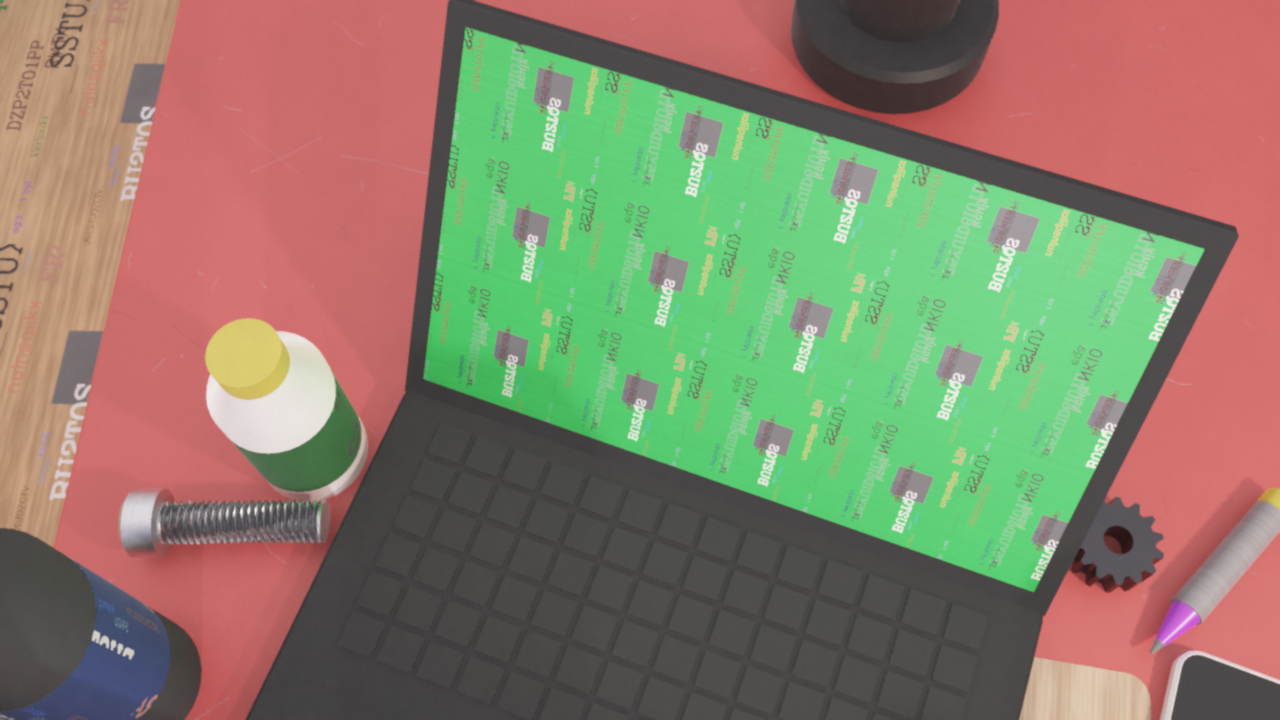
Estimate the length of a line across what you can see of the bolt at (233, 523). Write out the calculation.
Actual size ≈ 9.2 cm
Edge pixels: (118, 523), (329, 523)
Size in the image = 329 - 118 = 211 px
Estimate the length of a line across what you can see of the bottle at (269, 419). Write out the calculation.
Actual size ≈ 5.0 cm
Edge pixels: (237, 447), (330, 368)
Size in the image = sqrt((330 - 237)^2 + (447 - 368)^2) = 122 px
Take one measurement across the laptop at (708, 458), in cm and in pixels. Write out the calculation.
Actual size ≈ 31.1 cm
Edge pixels: (406, 373), (1072, 561)
Size in the image = sqrt((1072 - 406)^2 + (561 - 373)^2) = 692 px
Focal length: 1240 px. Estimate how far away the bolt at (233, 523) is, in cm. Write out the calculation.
Distance = focal length * actual size / size in the image = 1240 * 9.2 / 211 = 54.1 cm
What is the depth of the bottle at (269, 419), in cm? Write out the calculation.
Distance = focal length * actual size / size in the image = 1240 * 5.0 / 122 = 50.8 cm
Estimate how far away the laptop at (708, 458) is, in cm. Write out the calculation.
Distance = focal length * actual size / size in the image = 1240 * 31.1 / 692 = 55.7 cm
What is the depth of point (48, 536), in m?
1.304
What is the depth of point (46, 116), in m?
1.522
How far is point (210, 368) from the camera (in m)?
0.490
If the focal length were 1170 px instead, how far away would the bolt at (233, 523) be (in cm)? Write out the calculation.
Distance = focal length * actual size / size in the image = 1170 * 9.2 / 211 = 51.0 cm
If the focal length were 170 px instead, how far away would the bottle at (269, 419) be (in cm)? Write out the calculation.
Distance = focal length * actual size / size in the image = 170 * 5.0 / 122 = 7.0 cm
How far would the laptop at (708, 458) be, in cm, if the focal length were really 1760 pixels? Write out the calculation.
Distance = focal length * actual size / size in the image = 1760 * 31.1 / 692 = 79.1 cm
